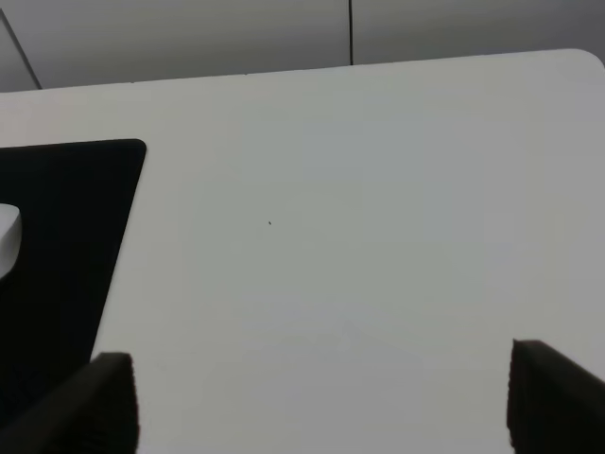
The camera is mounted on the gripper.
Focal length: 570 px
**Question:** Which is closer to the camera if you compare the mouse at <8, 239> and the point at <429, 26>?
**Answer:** the mouse at <8, 239>

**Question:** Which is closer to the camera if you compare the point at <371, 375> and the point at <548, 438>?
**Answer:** the point at <548, 438>

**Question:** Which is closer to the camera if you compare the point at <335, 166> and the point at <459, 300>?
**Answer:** the point at <459, 300>

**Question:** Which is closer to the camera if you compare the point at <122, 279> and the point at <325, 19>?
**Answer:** the point at <122, 279>

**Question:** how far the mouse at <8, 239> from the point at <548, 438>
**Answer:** 514 millimetres

